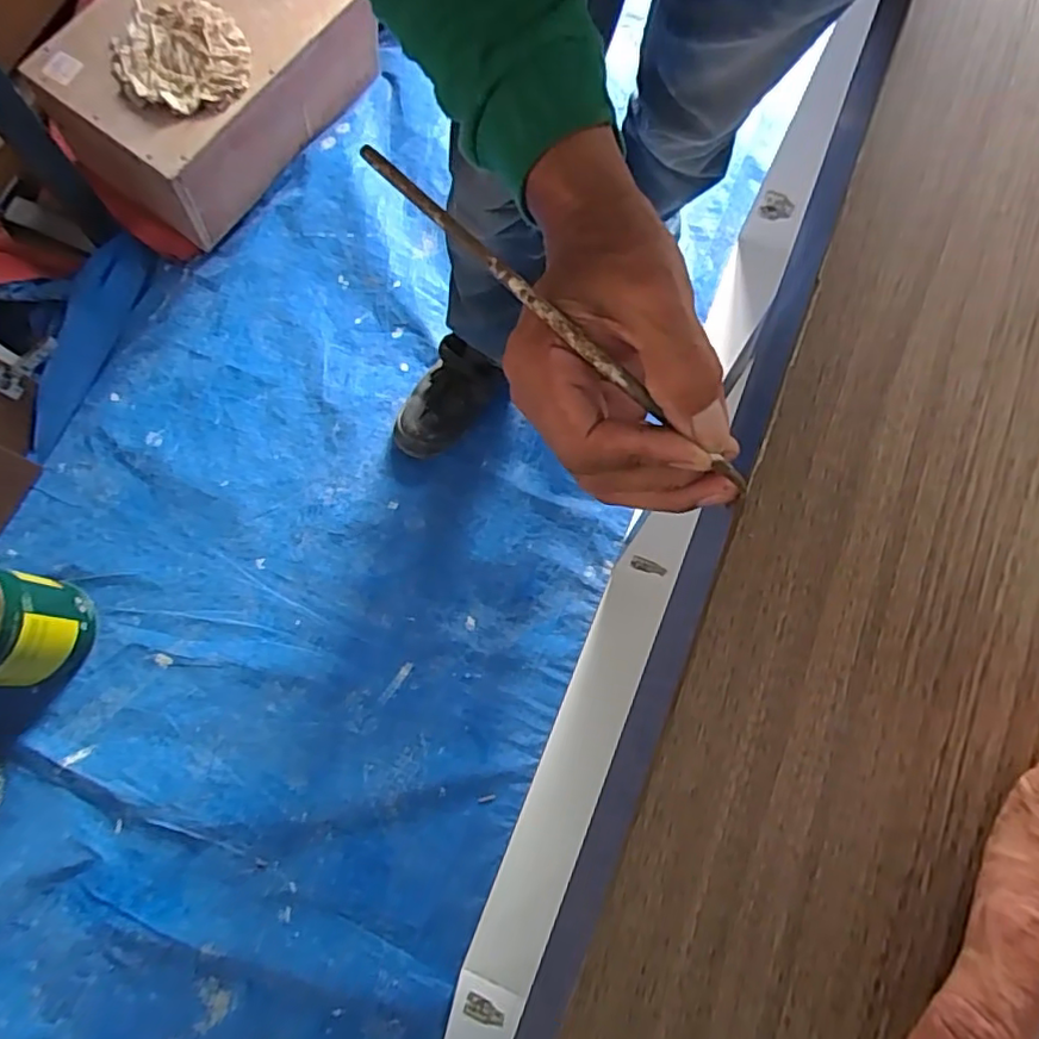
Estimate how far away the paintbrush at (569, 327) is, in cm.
25.6
